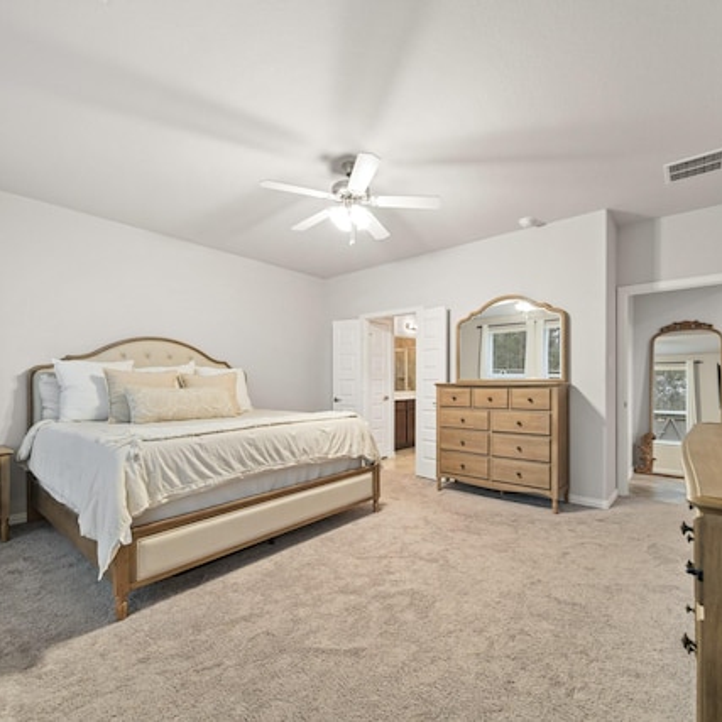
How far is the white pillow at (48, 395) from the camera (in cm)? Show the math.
Opposite edges: (45, 370), (52, 420)
Physical span ≈ 40.6 cm
Apparent span = √((52 − 45)² + (420 − 370)²) = 50 px
Focal length ≈ 410 px
Depth = focal length × physical span / apparent span = 410 × 40.6 / 50 = 332.9 cm
